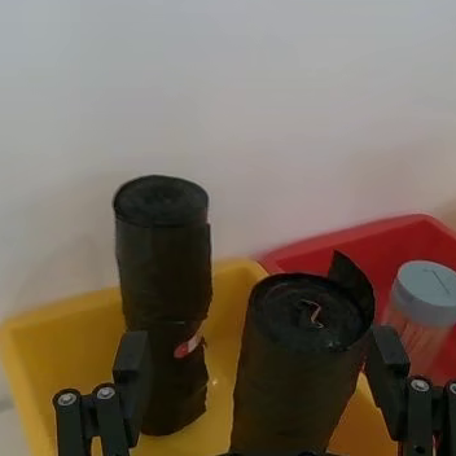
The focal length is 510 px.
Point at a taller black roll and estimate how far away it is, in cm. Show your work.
Position in the image: (161, 211)
Endpoints: (123, 306), (209, 302)
Span in pixels = √((209 − 123)² + (306 − 302)²) = 86 px
Real span ≈ 4.3 cm
Distance from the camera = focal length × real span / span in pixels = 510 × 4.3 / 86 = 25.5 cm
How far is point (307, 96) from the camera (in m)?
0.327
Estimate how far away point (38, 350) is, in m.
0.307
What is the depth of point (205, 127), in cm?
29.6
